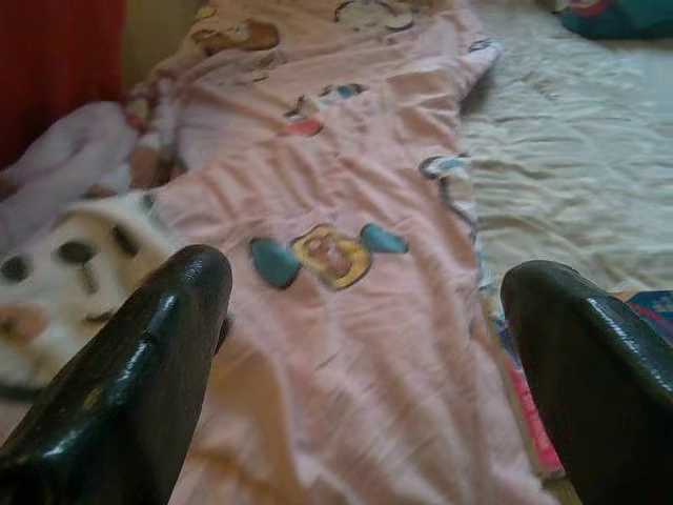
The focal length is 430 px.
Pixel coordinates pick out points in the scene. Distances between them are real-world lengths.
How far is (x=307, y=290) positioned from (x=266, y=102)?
0.360 meters

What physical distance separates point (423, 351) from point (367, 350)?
0.130 ft

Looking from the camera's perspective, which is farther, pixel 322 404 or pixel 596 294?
pixel 322 404

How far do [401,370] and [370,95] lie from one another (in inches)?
15.78

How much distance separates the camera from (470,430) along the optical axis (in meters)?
0.266

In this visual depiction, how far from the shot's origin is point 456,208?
1.306 ft

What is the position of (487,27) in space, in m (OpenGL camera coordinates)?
(0.356, 0.548, -1.001)

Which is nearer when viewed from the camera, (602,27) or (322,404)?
(322,404)

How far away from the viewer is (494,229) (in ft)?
1.460

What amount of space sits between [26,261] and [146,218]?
7.0 cm

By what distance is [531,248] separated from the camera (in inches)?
16.92

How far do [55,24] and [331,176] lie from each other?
11.93 inches

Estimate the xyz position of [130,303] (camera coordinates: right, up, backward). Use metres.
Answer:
(-0.035, -0.008, -0.072)

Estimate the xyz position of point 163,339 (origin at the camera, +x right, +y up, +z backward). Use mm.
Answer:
(-27, -13, -65)

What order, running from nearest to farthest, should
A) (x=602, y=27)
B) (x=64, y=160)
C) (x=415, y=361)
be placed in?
1. (x=415, y=361)
2. (x=64, y=160)
3. (x=602, y=27)

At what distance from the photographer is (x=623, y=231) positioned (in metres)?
0.465

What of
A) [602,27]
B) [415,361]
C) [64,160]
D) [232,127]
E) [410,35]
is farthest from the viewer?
[602,27]

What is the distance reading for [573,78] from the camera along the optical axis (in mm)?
802

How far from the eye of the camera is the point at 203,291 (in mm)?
85

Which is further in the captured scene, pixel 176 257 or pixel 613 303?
pixel 176 257

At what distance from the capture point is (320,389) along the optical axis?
0.903 feet

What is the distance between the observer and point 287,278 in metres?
0.332

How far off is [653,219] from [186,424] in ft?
1.887
